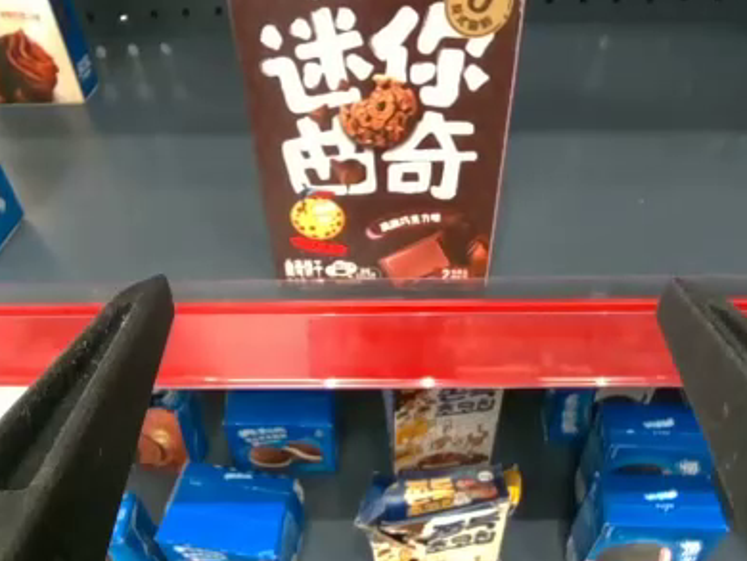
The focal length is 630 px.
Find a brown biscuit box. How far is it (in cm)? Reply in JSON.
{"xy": [376, 56], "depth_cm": 20.3}
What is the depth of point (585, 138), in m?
0.35
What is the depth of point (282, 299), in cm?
27.3
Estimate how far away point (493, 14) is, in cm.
19.4
